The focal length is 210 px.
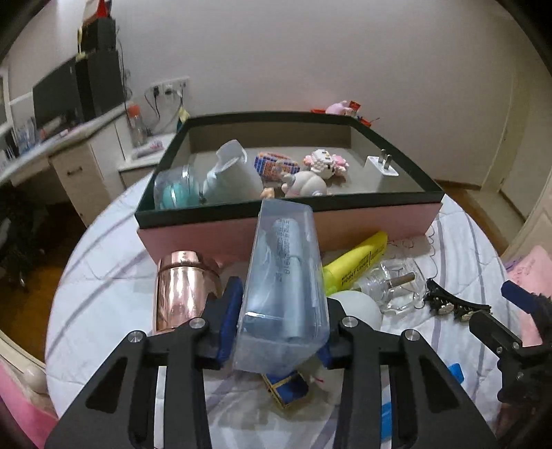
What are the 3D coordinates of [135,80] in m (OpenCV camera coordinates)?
(-0.788, -0.858, 0.830)

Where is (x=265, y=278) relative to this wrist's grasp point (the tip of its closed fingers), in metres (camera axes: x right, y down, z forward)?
(-0.002, -0.014, -0.046)

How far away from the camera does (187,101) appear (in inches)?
39.84

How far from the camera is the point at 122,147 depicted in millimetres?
873

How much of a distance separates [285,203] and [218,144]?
0.235m

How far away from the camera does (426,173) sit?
0.181 meters

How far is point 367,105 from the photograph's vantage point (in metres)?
1.151

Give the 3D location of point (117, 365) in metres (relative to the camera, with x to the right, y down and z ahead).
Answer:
(-0.053, 0.048, 0.047)

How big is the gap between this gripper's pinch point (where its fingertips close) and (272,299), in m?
0.053

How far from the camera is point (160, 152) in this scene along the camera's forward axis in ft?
3.039

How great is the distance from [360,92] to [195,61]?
3.356 ft

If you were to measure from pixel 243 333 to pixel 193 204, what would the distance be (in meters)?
0.119

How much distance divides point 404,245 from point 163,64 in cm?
134.4

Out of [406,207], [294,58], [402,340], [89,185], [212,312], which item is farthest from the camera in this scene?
[294,58]

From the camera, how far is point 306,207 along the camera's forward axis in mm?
121

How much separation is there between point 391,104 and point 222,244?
62.95 inches

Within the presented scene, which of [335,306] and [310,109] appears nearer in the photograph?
[335,306]

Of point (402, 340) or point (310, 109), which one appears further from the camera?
point (310, 109)

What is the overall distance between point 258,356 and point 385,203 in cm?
14.2

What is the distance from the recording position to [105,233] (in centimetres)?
17.9

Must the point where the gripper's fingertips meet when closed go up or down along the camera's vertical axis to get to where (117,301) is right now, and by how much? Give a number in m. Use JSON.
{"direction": "down", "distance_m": 0.024}

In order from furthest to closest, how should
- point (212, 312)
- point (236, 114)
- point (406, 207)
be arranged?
point (236, 114)
point (406, 207)
point (212, 312)

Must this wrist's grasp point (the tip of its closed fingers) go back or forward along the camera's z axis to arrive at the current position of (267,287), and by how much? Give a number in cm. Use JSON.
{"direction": "back", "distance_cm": 4.9}

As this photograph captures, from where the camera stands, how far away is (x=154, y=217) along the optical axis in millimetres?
126

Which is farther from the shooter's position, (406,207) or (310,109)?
(310,109)

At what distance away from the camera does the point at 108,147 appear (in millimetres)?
740

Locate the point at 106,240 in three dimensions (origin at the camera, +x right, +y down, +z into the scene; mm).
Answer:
(-170, 13, 172)
